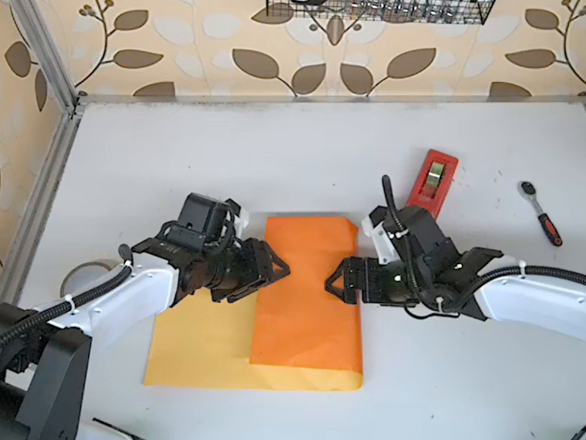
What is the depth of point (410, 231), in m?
0.70
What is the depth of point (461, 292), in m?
0.65
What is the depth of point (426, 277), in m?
0.70
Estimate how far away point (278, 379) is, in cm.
84.0
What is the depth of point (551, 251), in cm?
99.3
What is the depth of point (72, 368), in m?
0.44
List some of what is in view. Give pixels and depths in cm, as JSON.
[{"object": "ratchet wrench red handle", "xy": [526, 188], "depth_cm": 106.3}]
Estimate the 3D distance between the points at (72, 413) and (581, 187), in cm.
97.5
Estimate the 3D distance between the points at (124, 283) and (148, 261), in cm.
6.6
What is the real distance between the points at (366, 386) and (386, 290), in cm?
17.1
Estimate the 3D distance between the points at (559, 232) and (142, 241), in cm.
73.9
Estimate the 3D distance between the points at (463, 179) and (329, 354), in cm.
46.5
